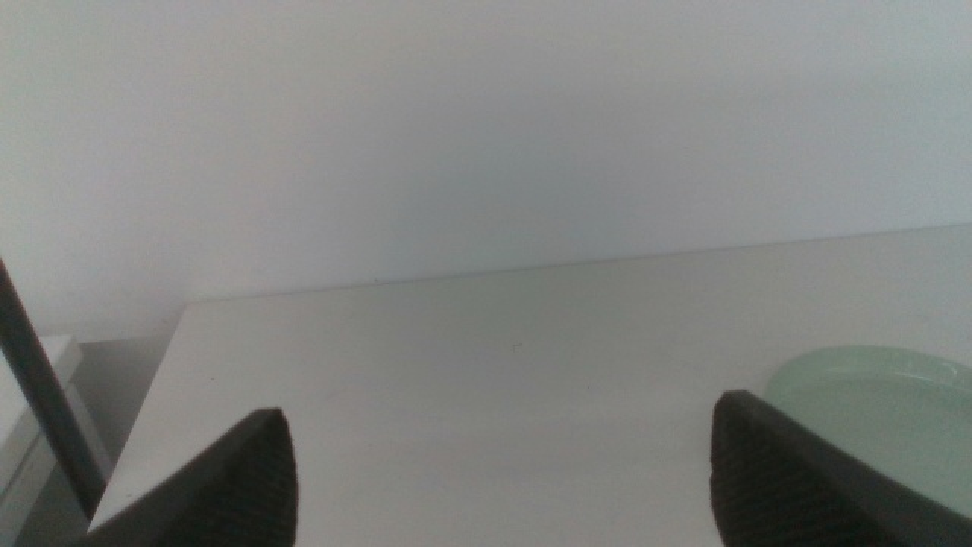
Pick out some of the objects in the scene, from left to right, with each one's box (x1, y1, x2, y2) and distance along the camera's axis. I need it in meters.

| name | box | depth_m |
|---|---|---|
| black metal pole | [0, 260, 105, 518] | 0.375 |
| light green plate | [764, 346, 972, 517] | 0.474 |

